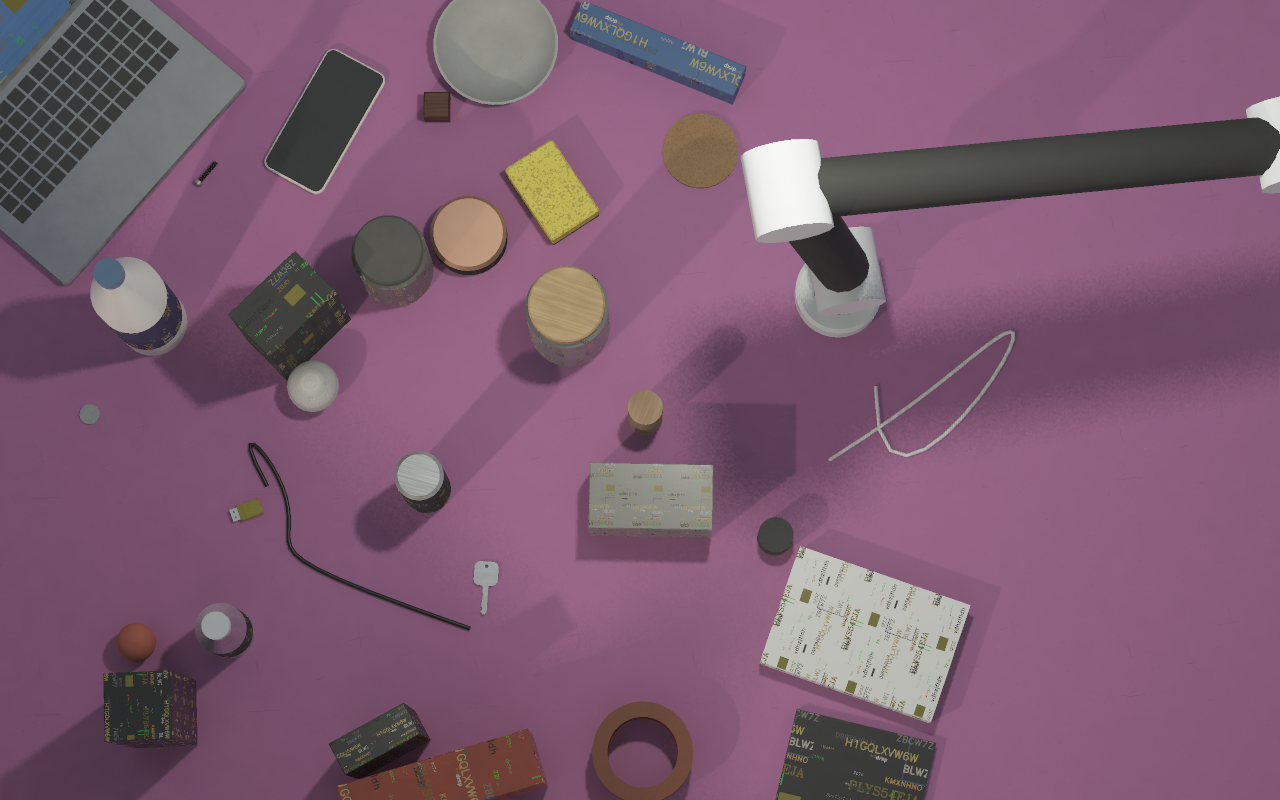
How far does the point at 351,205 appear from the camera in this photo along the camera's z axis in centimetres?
356.8

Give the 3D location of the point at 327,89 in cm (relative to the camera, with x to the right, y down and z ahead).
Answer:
(-35.1, -34.9, 357.9)

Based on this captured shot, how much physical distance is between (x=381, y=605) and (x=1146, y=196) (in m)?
0.967

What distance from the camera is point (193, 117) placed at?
3.571 meters

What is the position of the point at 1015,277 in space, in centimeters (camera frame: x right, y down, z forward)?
(41.9, -13.7, 355.5)

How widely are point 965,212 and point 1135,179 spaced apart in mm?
584

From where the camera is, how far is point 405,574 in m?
3.508

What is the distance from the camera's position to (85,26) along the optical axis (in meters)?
3.585

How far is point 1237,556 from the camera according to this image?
11.513ft

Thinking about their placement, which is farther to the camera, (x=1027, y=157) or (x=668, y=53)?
(x=668, y=53)

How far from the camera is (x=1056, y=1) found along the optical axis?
3.601 meters

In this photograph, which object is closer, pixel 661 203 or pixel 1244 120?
pixel 1244 120

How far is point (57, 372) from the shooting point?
354.2 centimetres

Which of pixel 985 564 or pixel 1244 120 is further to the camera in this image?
pixel 985 564

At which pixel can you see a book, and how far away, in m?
(865, 634), 3.470 m

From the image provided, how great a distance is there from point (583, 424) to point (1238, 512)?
0.730m

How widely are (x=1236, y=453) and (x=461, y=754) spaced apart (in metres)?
0.925

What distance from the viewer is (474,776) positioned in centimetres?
331.3
